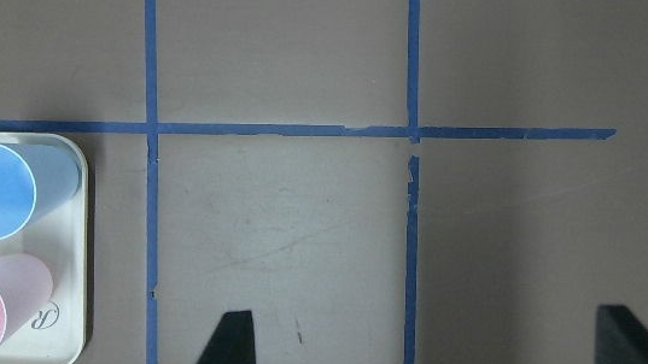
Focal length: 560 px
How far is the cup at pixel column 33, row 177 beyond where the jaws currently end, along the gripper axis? 26.7 centimeters forward.
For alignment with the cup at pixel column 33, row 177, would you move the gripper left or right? I'm going with left.
